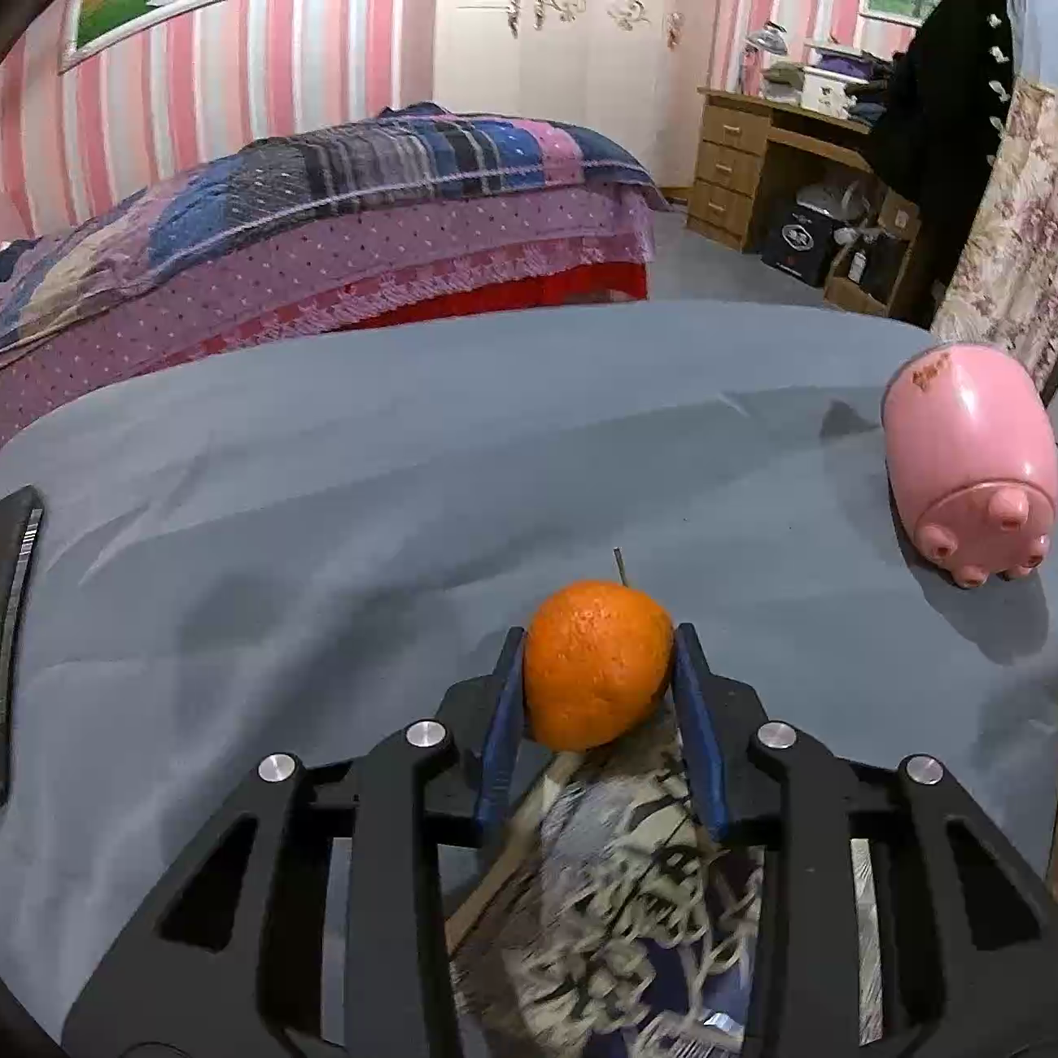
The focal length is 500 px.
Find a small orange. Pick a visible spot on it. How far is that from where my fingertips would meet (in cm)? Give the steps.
Where the fingertips would meet: at (598, 648), depth ≈ 13.1 cm
Small orange: at (596, 640), depth ≈ 10.4 cm
Ahead = object depth - fingertip depth = 10.4 - 13.1 = -2.7 cm
Right of the fingertips ≈ 0.0 cm
Down from the fingertips ≈ -0.9 cm
Straight-line distance = sqrt(ahead^2 + right^2 + down^2) = sqrt((-2.7)^2 + 0.0^2 + (-0.9)^2) = 2.8 cm
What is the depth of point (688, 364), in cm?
21.6
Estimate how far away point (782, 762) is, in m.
0.068
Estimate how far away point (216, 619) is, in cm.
12.1
